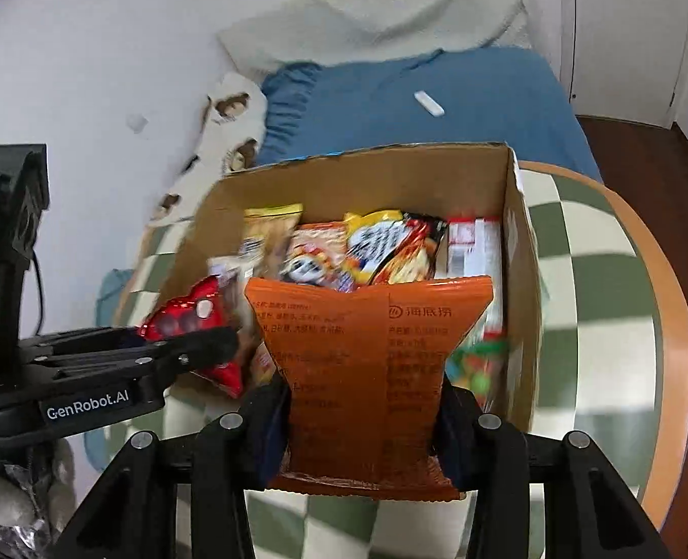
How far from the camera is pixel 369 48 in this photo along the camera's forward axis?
1285 mm

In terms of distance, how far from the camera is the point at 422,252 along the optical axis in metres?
0.313

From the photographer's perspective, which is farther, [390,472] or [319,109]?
[319,109]

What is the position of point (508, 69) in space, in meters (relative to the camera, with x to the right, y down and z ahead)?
(0.687, -0.900, 0.972)

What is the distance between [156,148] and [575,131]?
1.672 metres

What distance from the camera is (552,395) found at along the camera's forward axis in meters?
0.212

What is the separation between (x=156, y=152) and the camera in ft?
3.687

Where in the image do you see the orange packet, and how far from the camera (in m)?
(369, 372), 0.092 m

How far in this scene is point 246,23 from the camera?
119.0 centimetres

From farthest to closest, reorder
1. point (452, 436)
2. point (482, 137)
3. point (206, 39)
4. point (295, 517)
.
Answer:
point (206, 39) → point (482, 137) → point (295, 517) → point (452, 436)

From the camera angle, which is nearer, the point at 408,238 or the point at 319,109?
the point at 408,238

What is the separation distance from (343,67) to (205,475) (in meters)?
1.727

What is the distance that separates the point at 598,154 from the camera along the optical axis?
3.813 feet

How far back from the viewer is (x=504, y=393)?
221 mm

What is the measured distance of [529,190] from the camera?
0.327 metres

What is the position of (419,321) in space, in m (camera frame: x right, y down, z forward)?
(0.022, 0.012, 0.091)

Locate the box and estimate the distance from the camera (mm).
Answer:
(519, 301), 220 mm

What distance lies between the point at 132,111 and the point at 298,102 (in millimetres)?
782

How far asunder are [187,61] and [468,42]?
1.396 m
